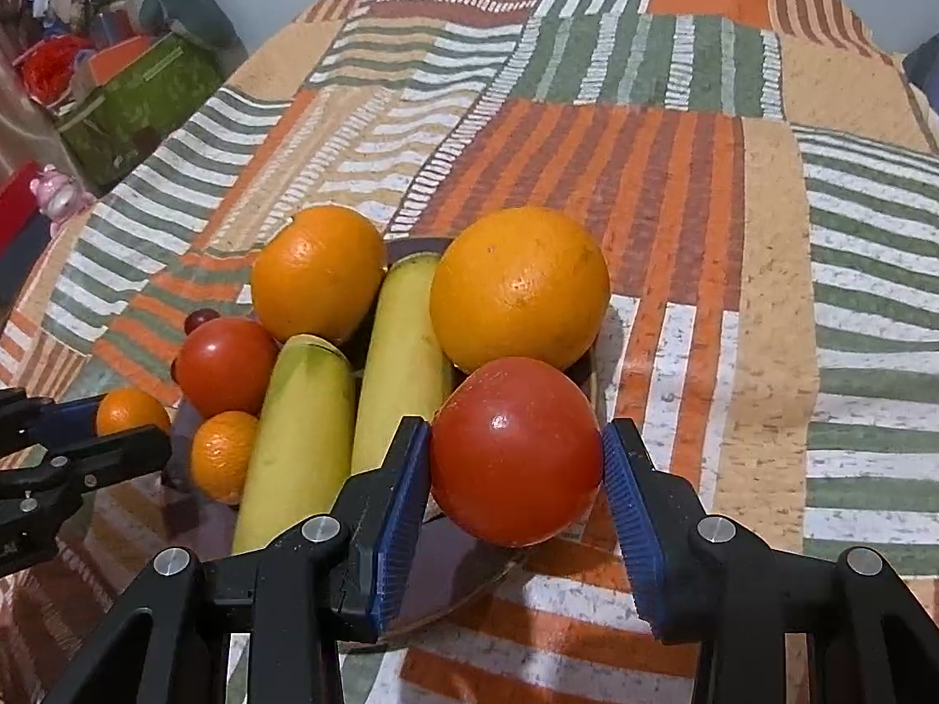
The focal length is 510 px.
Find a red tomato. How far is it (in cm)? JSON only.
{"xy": [516, 438], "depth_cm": 10.6}
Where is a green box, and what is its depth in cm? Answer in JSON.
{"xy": [122, 122], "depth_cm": 105.1}
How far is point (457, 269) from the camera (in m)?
0.169
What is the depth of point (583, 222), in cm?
24.3
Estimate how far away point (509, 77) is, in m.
0.372
